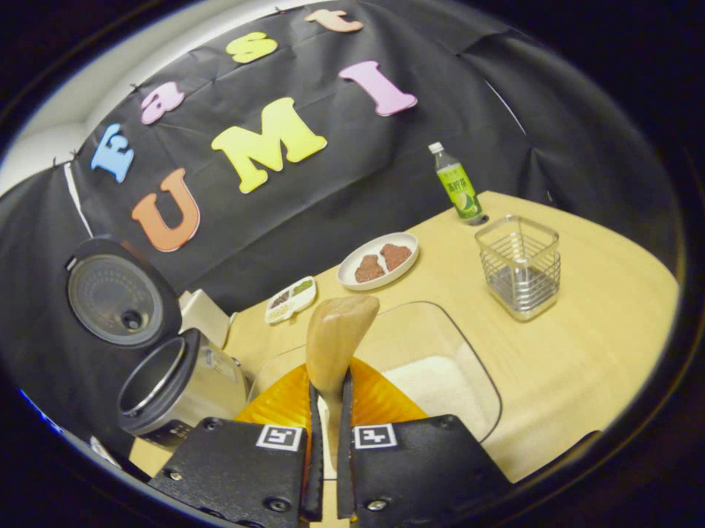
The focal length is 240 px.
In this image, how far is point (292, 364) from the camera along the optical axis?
0.36 meters

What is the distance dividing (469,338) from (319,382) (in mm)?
237

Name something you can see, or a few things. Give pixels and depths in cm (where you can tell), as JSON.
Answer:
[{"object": "wire chopstick holder", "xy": [520, 265]}, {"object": "green bottle", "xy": [458, 182], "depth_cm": 44.4}, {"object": "small divided dish", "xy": [291, 299], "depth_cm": 59.3}, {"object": "glass tray", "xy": [465, 345]}, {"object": "cooker", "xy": [172, 386], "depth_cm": 15.6}, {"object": "white plate", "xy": [379, 260], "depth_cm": 57.6}]

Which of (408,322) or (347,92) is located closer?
(408,322)

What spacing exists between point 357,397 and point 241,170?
815 mm

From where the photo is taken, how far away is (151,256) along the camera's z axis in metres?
0.66

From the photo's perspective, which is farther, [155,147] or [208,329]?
[155,147]

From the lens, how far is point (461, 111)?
590 mm

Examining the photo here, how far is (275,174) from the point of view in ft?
2.29

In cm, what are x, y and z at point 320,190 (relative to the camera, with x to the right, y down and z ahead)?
(-9.9, -27.4, 73.2)

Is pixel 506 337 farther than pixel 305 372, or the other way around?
pixel 506 337

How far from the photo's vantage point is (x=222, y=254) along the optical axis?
734 mm

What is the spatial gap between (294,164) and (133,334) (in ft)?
2.31

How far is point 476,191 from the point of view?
0.72 m

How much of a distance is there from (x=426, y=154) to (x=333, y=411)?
817mm

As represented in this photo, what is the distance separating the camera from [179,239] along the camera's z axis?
0.68 meters

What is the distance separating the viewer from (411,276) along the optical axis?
465 mm

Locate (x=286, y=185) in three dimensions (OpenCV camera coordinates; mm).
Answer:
(-210, -296, 715)
